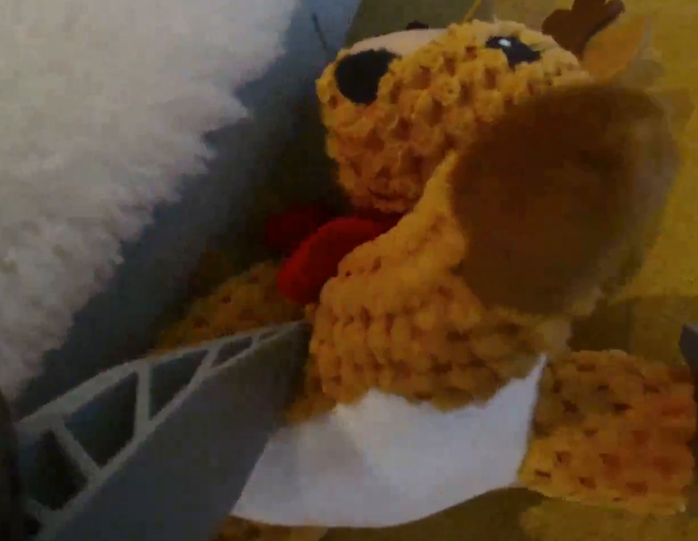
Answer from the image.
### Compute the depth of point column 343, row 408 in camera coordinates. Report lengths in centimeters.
Maybe 10.4cm.

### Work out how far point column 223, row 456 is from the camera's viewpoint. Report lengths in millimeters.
Maybe 94mm.

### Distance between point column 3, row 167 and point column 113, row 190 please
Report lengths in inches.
It comes to 0.7in.

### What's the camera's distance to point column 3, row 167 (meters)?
It's about 0.091m away.

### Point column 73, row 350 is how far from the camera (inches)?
It's 4.2in away.

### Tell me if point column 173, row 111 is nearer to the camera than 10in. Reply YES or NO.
YES

